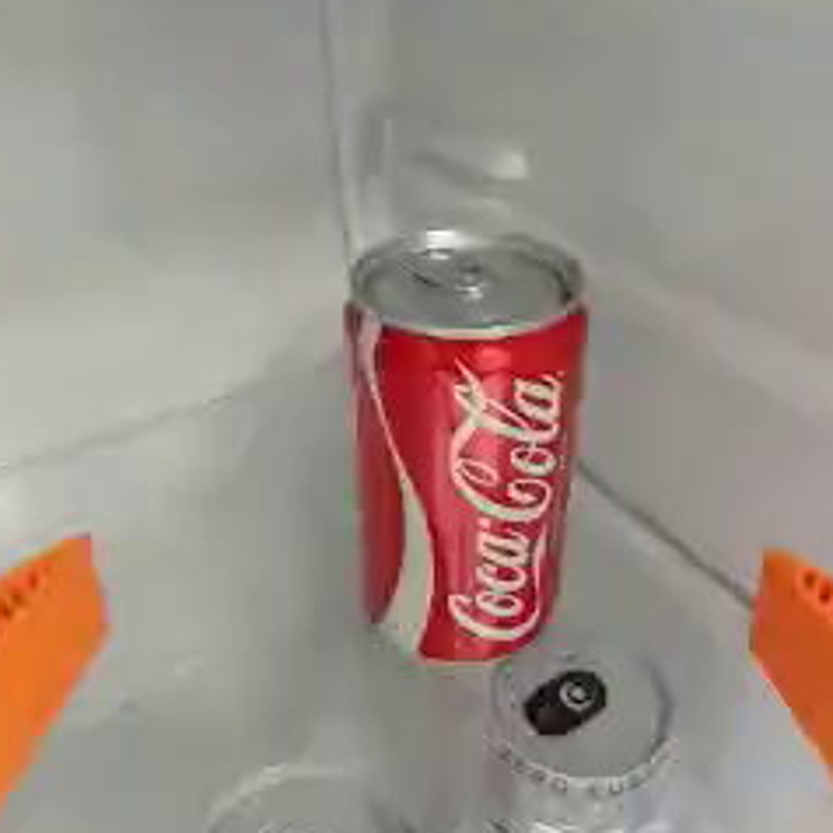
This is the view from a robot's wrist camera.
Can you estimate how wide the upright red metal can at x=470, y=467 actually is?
5.4 cm.
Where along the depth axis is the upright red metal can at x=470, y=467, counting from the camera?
18.8 cm.
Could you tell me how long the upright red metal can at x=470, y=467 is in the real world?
11.1 cm.
